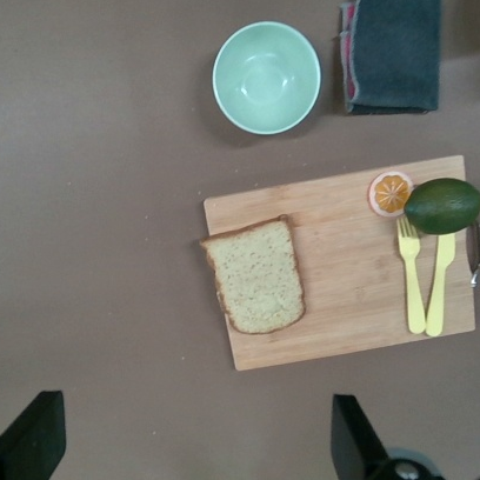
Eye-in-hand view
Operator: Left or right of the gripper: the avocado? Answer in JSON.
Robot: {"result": "right"}
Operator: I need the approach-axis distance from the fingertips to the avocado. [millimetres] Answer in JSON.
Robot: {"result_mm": 360}
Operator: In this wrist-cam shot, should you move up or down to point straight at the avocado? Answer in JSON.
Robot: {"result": "up"}
